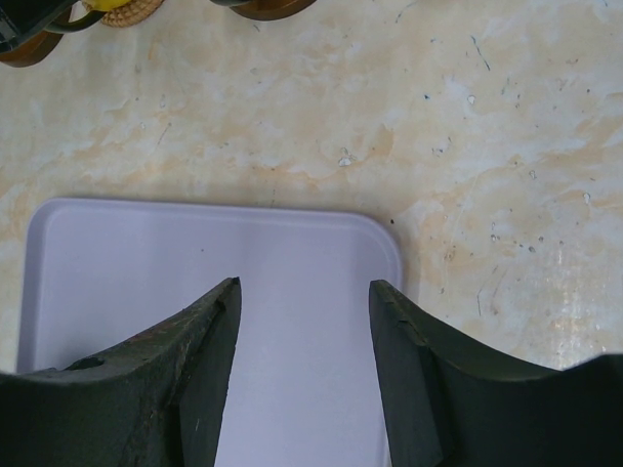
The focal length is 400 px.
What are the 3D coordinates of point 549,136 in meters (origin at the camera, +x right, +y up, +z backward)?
(0.133, 0.054, -0.221)

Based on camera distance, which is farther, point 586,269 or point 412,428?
point 586,269

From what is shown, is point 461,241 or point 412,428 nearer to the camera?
point 412,428

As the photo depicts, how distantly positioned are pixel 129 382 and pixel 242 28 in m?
0.28

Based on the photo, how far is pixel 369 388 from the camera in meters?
0.25

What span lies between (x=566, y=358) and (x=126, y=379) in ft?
0.76

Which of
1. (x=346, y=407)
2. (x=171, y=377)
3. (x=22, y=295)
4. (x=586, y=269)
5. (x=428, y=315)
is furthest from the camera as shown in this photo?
(x=22, y=295)

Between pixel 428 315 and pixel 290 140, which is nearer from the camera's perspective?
pixel 428 315

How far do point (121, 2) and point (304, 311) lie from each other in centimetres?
26.5

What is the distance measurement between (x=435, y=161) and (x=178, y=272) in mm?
194

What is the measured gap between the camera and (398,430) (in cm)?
10.4

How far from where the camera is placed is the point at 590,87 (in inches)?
8.50

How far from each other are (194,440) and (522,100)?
23.5cm

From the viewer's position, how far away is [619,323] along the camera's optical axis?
20.7cm

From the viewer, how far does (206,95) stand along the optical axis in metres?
0.30

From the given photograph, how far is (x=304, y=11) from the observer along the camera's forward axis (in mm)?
273

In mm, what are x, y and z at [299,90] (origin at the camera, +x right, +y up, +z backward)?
(-8, 97, -272)

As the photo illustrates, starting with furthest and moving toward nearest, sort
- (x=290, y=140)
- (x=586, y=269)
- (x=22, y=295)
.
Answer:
(x=22, y=295)
(x=290, y=140)
(x=586, y=269)

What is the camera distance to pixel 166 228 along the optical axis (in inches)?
11.80

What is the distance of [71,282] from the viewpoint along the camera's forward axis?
328 millimetres

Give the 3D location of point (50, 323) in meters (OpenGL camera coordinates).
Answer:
(-0.218, -0.075, -0.333)

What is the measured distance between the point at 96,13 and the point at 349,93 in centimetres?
20.3

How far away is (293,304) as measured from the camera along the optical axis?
0.27m
